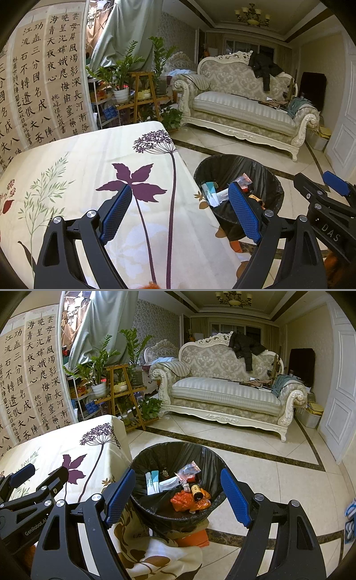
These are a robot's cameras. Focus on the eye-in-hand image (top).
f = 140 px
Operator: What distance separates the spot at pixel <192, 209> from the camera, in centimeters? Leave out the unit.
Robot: 20.5
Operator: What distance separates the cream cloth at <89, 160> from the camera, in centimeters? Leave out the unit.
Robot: 29.6
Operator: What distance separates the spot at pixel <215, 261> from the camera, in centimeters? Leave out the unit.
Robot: 13.2
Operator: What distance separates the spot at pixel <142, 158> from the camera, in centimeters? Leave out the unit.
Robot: 30.8
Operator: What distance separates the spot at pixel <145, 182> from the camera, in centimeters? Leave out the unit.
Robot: 25.2
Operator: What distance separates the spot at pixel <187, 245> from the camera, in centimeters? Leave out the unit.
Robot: 15.5
